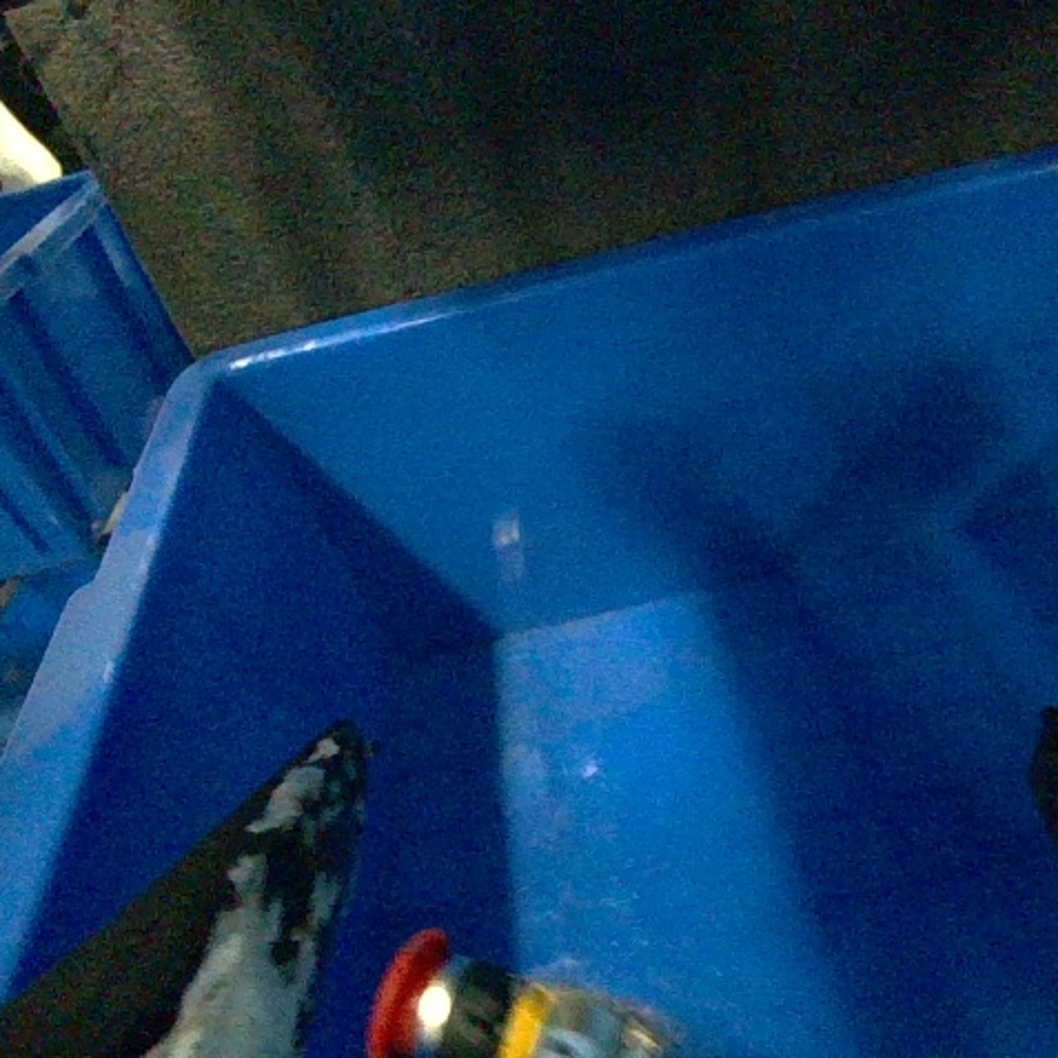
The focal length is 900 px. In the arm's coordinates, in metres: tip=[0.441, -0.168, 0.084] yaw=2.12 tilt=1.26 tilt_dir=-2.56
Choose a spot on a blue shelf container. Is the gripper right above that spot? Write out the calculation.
Blue shelf container: pixel (702, 553)
Going straight down, the gripper lands: below the image
Error right in the image ≈ -0.007 m
Error up in the image ≈ 0.212 m
Image right, in the arm's axes = (cos(yaw), sin(yaw)) = (cos(2.12), sin(2.12)) = (-0.522, 0.853)
Image up, in the arm's axes = (-sin(yaw), cos(yaw)) = (-0.853, -0.522)
Move = error right * image right + error up * image up = -0.007 * (-0.522, 0.853) + 0.212 * (-0.853, -0.522) = (-0.177, -0.117) m
Goal = tip + move = (0.441, -0.168) + (-0.177, -0.117) = (0.264, -0.285) m
Length of the move = sqrt((-0.177)^2 + (-0.117)^2) = 0.212 m
Lined up (within 0.02 m)? 0.212 >= 0.02, so no
